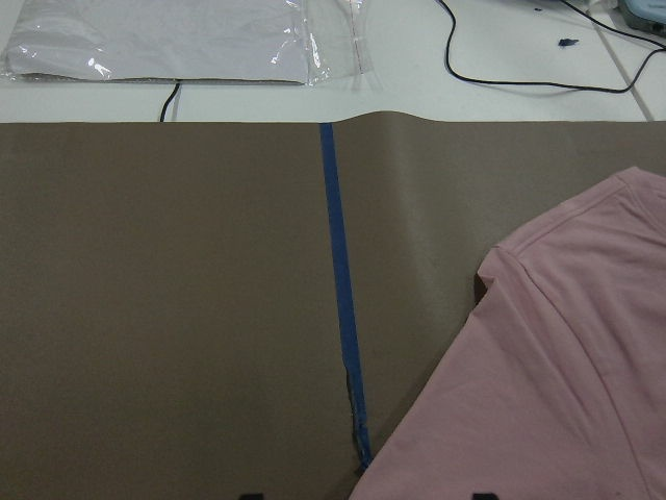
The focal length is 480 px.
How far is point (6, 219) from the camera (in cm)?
32.1
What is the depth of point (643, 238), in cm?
34.9
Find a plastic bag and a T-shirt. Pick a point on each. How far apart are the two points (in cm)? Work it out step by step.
Plastic bag: pixel (98, 41), depth ≈ 56.7 cm
T-shirt: pixel (542, 405), depth ≈ 28.1 cm
Difference across the image ≈ 52.1 cm
Depth difference = 56.7 - 28.1 = 28.6 cm
Total distance = √(difference across the image² + depth difference²) = √(52.1² + 28.6²) = 59.4 cm
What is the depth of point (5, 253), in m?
0.308
